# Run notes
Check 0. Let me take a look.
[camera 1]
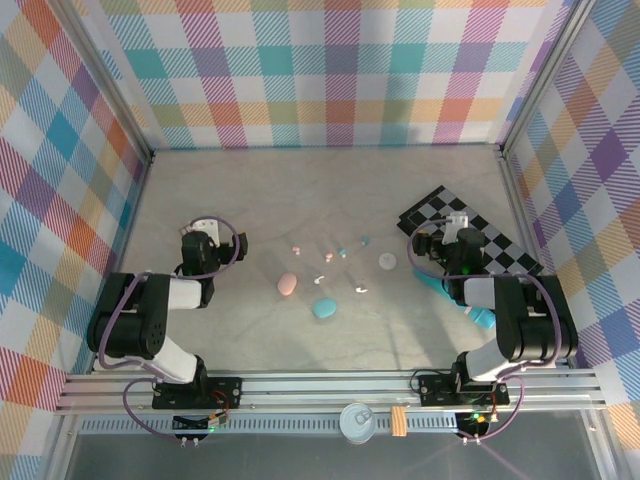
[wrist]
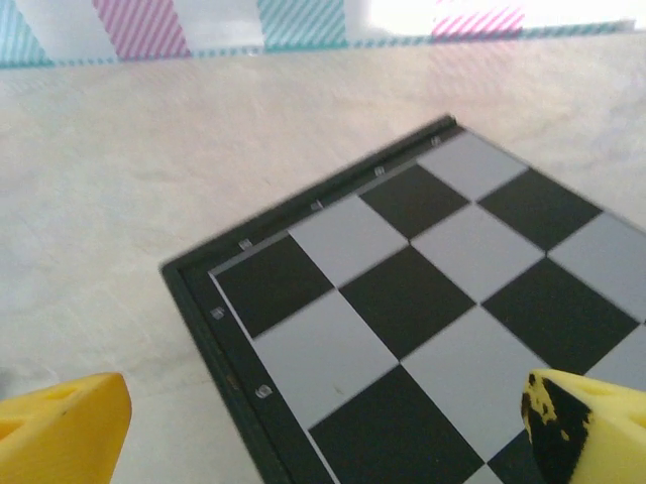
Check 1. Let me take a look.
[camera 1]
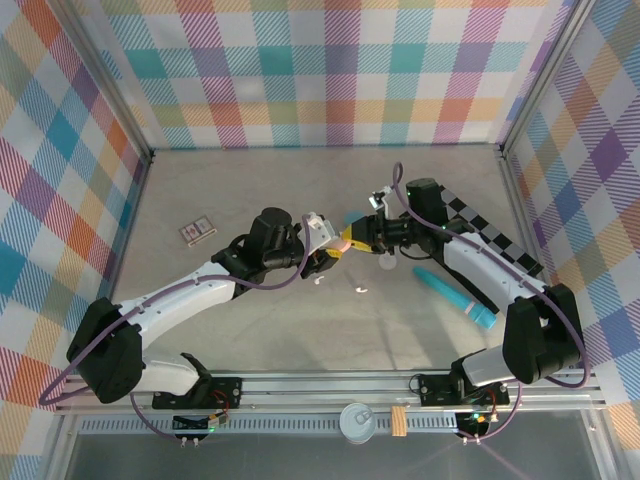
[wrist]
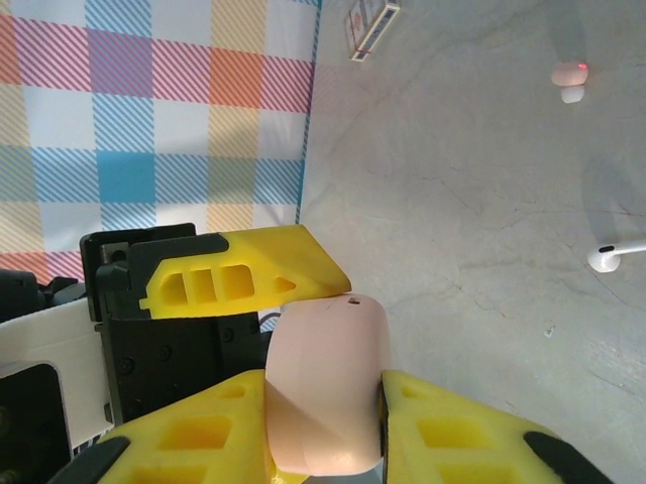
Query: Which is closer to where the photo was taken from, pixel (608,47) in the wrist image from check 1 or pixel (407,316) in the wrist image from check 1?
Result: pixel (608,47) in the wrist image from check 1
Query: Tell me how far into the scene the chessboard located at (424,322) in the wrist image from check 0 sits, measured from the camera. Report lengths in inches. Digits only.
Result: 6.0
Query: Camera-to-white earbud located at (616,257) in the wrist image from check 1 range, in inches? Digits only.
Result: 8.8
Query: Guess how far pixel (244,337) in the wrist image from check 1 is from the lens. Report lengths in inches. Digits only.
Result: 7.1
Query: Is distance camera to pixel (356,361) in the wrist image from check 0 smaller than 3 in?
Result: no
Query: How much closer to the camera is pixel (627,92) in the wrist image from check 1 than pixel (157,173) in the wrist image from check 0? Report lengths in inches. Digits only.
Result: 3.0
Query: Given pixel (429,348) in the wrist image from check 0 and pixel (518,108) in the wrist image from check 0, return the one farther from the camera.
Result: pixel (518,108) in the wrist image from check 0
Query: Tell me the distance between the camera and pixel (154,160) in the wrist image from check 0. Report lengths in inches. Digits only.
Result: 12.1
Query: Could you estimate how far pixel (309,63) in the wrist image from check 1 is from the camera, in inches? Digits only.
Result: 27.5
